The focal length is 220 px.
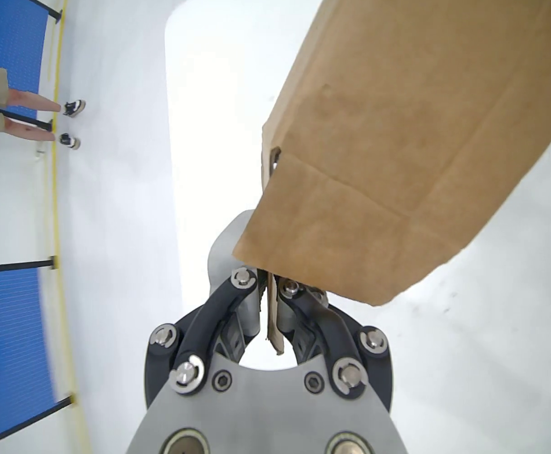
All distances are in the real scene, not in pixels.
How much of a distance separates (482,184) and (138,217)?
1744 millimetres

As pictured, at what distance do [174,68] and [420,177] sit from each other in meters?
0.56

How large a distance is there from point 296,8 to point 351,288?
0.46m

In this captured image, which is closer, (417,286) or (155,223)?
(417,286)

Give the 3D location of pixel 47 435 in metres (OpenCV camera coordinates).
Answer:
(-2.133, 1.961, 1.609)

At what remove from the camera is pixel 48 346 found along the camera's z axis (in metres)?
1.80

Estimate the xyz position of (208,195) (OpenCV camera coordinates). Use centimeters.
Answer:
(-12.7, -6.0, 40.6)

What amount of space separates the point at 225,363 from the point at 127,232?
180.3 centimetres

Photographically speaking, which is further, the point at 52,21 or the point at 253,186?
the point at 52,21

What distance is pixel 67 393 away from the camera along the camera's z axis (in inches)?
72.59

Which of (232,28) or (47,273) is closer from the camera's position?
(232,28)

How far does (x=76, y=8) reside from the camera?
1.94 meters

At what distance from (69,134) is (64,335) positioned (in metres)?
1.93

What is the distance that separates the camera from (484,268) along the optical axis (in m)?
0.25

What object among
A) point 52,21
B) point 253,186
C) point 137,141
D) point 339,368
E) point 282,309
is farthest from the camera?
point 52,21

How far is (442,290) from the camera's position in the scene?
270mm

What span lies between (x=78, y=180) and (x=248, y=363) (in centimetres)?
228.9

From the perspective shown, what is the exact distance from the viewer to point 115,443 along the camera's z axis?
5.196ft

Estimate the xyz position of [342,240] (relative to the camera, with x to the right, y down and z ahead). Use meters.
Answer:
(0.022, 0.004, 0.072)

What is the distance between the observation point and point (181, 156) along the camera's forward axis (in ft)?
1.42

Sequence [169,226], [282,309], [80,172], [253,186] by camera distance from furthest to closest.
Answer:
1. [80,172]
2. [169,226]
3. [253,186]
4. [282,309]

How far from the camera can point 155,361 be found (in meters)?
0.06

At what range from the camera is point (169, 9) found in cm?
140.1
